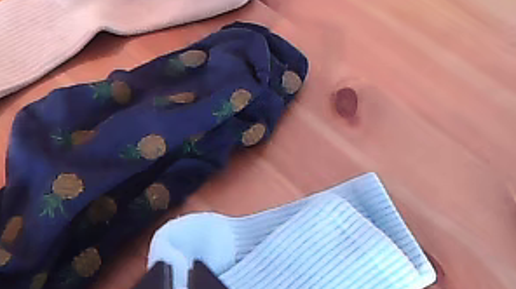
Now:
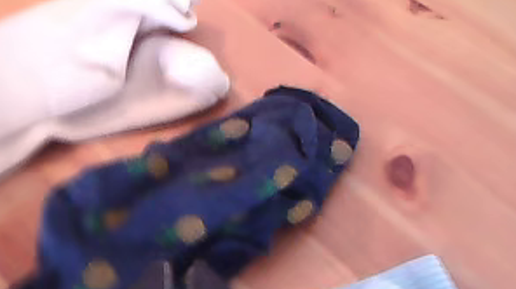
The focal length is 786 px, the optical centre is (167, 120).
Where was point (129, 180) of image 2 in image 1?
[94, 104]
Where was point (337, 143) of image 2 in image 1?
[288, 74]
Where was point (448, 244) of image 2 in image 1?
[386, 164]
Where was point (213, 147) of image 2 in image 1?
[173, 74]
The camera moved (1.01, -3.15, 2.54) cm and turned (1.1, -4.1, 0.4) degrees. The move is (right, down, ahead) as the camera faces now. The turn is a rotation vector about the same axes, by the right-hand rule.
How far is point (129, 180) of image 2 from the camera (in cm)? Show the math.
Match in image 1: (94, 104)
Lens distortion: small
Without the rotation = (94, 104) rotated by (-1.1, 4.1, -0.4) degrees = (150, 119)
Shift in y = 119 − 180 = -61 px
Pixels from centre = 119 − 120 = -1 px
Depth = (focal length × move down − pixels from centre × move ahead) ÷ shift = (786 × (-3.15) − (-1) × 2.54) ÷ (-61) = (-2475.9 − (-2.54)) ÷ (-61) = -2473.36 ÷ (-61) = 40.5 cm
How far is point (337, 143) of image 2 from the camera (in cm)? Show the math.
Match in image 1: (288, 74)
Lens distortion: small
Without the rotation = (288, 74) rotated by (-1.1, 4.1, -0.4) degrees = (346, 88)
Shift in y = 88 − 143 = -55 px
Pixels from centre = 88 − 120 = -32 px
Depth = (focal length × move down − pixels from centre × move ahead) ÷ shift = (786 × (-3.15) − (-32) × 2.54) ÷ (-55) = (-2475.9 − (-81.28)) ÷ (-55) = -2394.62 ÷ (-55) = 43.5 cm
